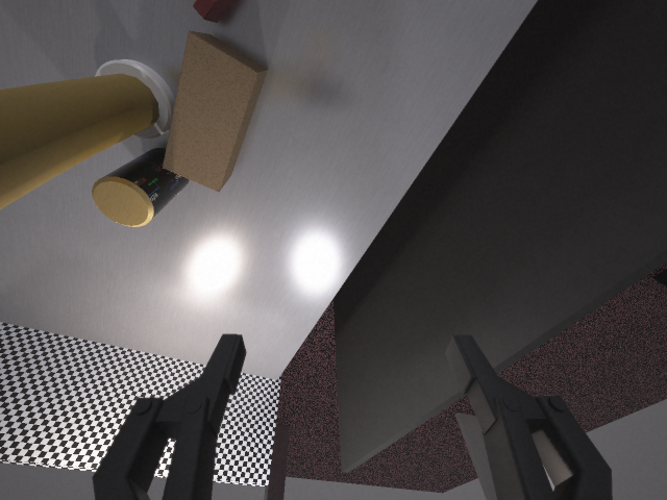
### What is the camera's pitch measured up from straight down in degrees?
36

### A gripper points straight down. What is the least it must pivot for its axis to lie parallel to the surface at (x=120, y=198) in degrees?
90

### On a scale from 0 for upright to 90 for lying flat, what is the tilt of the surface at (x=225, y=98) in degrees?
90

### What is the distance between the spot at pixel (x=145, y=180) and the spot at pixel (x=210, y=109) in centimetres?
12

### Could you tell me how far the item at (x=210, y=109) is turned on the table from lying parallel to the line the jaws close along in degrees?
63

